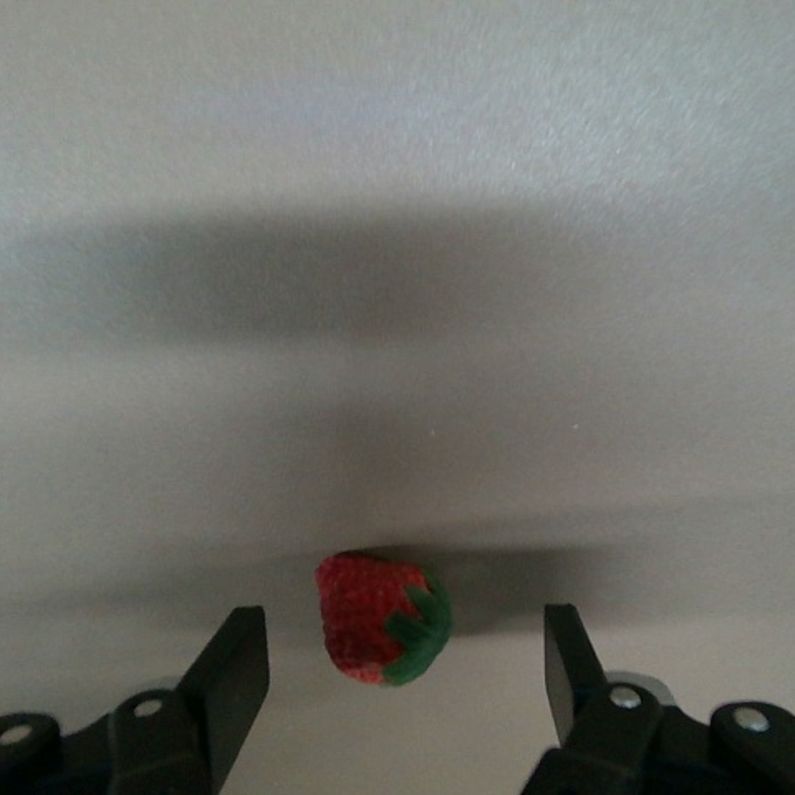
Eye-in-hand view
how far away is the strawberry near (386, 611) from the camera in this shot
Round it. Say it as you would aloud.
Sixteen centimetres.
